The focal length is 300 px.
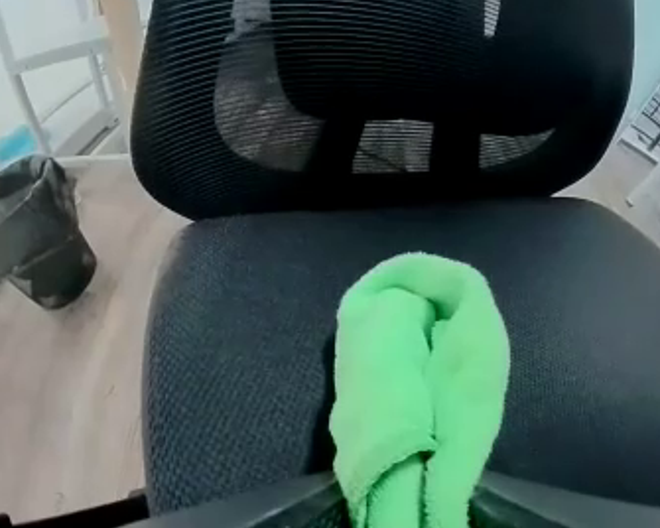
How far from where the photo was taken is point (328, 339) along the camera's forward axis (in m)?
0.142

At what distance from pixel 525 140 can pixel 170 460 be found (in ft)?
1.404

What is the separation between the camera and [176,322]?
146mm

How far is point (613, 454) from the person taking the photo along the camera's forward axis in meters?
0.090

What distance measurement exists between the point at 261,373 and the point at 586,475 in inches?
6.70

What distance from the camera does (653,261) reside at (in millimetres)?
202

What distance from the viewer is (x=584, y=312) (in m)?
0.158

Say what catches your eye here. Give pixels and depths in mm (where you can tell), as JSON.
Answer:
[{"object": "cloth", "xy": [422, 398]}, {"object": "mesh backrest", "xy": [387, 4]}, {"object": "dark bin", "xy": [32, 229]}, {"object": "seat", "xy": [641, 359], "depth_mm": 127}]

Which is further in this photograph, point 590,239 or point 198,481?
point 590,239

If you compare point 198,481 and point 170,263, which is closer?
point 198,481

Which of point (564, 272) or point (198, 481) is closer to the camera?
point (198, 481)

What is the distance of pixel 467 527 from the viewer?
53mm

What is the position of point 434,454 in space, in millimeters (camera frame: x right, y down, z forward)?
(26, 50, 64)

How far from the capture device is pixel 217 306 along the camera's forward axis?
0.505 ft

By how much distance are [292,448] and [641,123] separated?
3901mm

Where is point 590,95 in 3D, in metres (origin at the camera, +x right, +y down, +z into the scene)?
(0.266, -0.204, 0.234)

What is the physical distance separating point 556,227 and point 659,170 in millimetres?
1892

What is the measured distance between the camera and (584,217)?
0.809 feet
